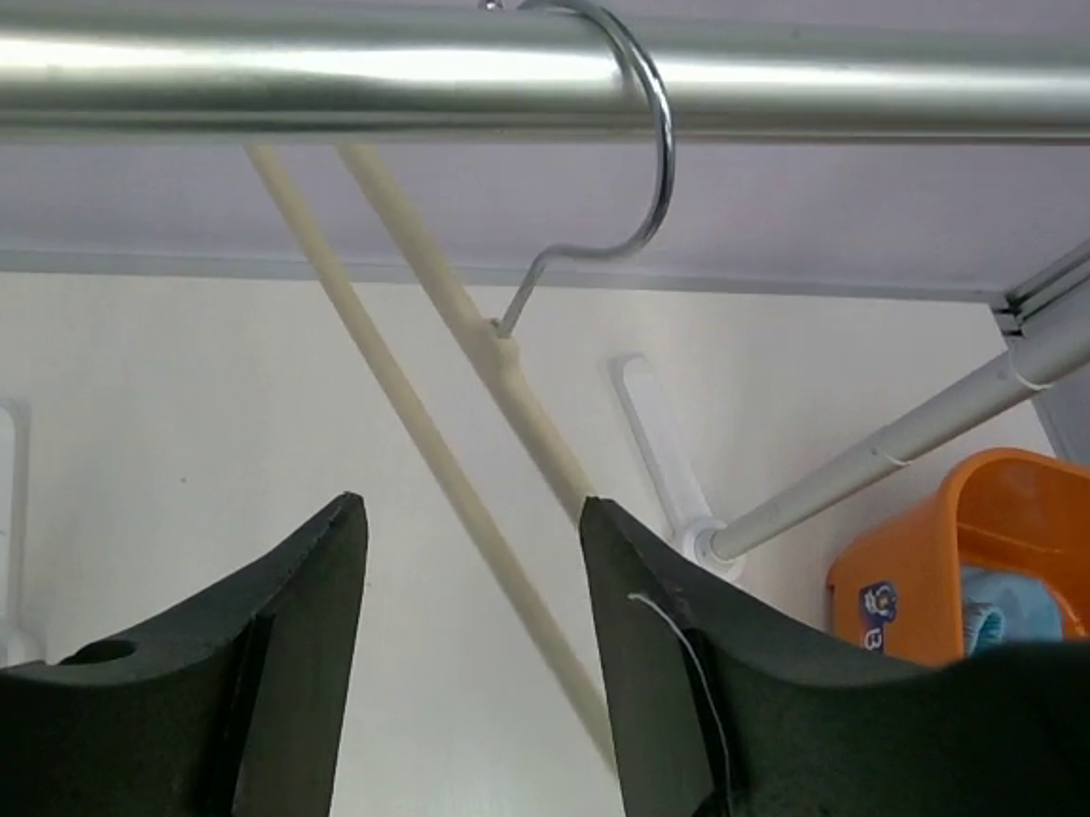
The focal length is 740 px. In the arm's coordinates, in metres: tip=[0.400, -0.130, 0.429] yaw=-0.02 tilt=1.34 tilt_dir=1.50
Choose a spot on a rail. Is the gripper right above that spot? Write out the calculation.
Rail: pixel (260, 65)
Where the gripper would land: (356, 716)
Gap right in the image: about -0.046 m
Gap up in the image: about 0.042 m
Image right, in the arm's axes = (cos(yaw), sin(yaw)) = (cos(-0.02), sin(-0.02)) = (1.000, -0.020)
Image up, in the arm's axes = (-sin(yaw), cos(yaw)) = (0.020, 1.000)
Move = gap right * image right + gap up * image up = -0.046 * (1.000, -0.020) + 0.042 * (0.020, 1.000) = (-0.045, 0.043) m
New position = tip + move = (0.400, -0.130) + (-0.045, 0.043) = (0.355, -0.087) m
Distance to move = sqrt((-0.045)^2 + 0.043^2) = 0.062 m
Lined up (within 0.02 m)? 0.062 >= 0.02, so no
